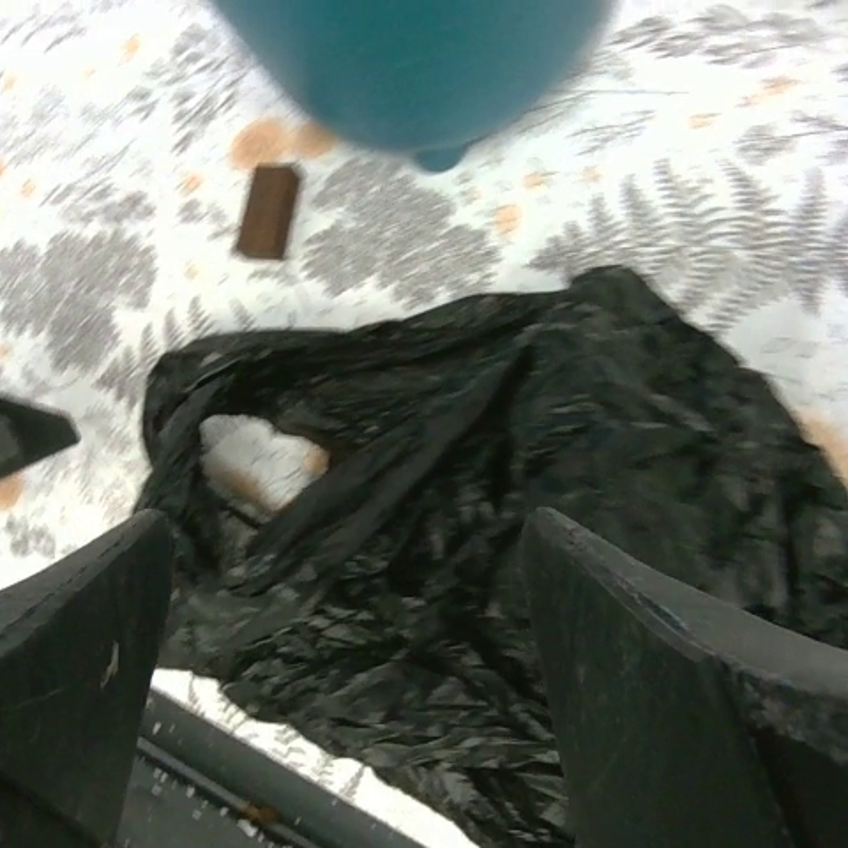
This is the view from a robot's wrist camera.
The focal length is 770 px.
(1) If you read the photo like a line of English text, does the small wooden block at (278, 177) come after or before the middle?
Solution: before
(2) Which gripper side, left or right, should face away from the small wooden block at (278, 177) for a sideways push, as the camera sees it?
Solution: right
